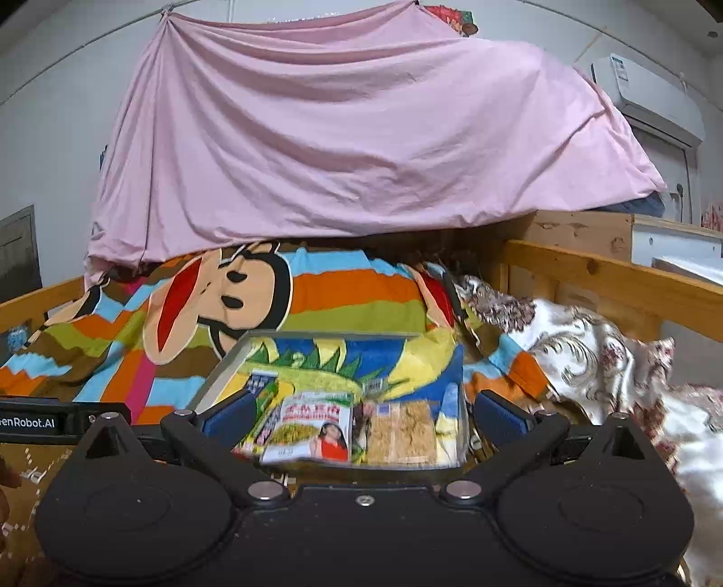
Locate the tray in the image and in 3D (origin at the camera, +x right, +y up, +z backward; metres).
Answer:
[225,368], at (-0.223, -0.091, -0.501)

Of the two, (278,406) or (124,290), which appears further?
(124,290)

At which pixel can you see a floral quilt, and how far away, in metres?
[587, 356], 0.359 metres

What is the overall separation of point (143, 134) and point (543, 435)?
1.20m

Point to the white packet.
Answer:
[312,427]

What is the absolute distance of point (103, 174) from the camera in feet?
2.43

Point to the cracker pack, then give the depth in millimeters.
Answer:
[401, 430], 363 millimeters

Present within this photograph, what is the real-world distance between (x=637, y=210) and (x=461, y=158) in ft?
1.38

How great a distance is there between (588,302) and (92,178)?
1585mm

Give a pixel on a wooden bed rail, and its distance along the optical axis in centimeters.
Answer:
(609, 280), 39.4 centimeters

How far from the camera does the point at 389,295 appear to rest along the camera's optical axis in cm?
63.6

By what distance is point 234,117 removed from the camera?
0.77m

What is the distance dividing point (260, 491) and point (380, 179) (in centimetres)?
70.8

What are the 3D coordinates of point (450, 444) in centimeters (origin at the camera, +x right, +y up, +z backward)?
(9.3, -14.7, -34.6)

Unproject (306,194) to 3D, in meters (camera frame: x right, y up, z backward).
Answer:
(-0.137, 0.270, -0.739)

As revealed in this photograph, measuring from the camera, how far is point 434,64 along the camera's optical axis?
617 mm

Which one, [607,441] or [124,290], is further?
[124,290]

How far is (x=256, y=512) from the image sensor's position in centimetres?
4.9

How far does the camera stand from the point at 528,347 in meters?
0.43

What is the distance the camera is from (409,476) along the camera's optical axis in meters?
0.30

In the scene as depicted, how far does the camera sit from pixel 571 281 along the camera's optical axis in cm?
49.2

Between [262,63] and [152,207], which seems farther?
[152,207]
